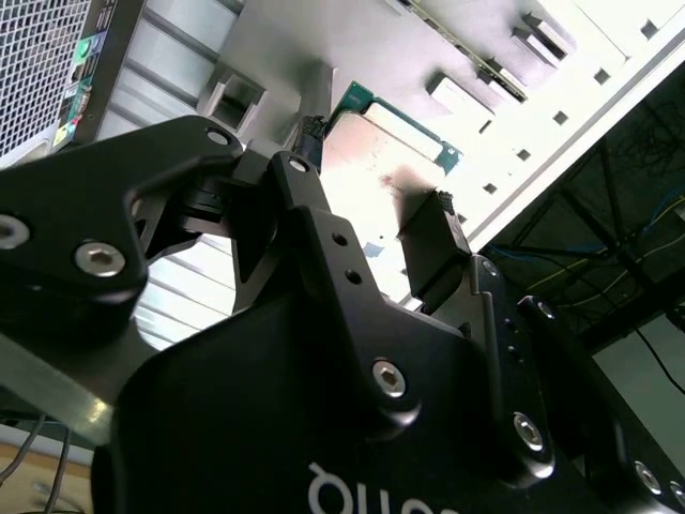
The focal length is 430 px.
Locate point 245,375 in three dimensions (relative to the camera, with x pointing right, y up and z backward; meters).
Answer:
(-0.015, -0.018, -0.065)

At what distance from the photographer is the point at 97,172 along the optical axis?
7.6cm

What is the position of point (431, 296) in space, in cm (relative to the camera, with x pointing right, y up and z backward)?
(2.9, -1.3, -13.6)

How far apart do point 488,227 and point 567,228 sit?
1.158 metres

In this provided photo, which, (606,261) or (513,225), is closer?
(513,225)

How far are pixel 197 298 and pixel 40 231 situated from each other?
1.375ft

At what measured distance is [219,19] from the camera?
301 mm

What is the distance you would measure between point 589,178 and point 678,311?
17.87 inches

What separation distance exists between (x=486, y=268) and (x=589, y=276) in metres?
1.636

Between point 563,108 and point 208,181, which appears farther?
point 563,108

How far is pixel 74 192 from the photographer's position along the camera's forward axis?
70 mm

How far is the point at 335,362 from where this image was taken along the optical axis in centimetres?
7.0

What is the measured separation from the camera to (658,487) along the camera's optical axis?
85 mm

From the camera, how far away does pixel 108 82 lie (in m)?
0.308

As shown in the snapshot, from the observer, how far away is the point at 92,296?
0.058m

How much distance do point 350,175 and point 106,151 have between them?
3.27 inches

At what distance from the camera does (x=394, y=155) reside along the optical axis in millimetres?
146

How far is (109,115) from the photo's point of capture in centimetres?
34.0

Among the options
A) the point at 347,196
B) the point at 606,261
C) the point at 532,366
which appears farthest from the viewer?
the point at 606,261

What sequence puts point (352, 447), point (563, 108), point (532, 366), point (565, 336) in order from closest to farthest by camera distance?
point (352, 447)
point (532, 366)
point (565, 336)
point (563, 108)

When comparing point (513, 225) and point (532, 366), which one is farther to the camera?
point (513, 225)

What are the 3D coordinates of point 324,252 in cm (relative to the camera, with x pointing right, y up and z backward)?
(-0.3, 0.1, -8.4)

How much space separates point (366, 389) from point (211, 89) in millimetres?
318
